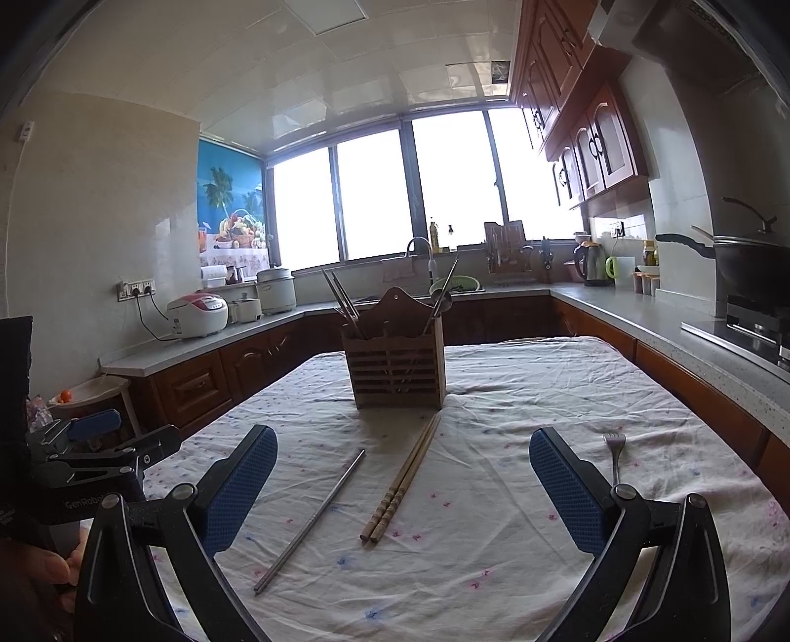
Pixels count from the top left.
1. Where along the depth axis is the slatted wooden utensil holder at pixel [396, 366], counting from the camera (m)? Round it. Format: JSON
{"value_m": 0.46}
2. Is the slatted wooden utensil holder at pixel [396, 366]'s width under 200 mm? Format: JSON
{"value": true}
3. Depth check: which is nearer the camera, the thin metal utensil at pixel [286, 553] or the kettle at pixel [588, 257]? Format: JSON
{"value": "thin metal utensil"}
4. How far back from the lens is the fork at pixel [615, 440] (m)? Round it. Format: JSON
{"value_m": 0.26}
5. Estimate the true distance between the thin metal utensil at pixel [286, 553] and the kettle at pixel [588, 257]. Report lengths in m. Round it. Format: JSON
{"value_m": 1.74}
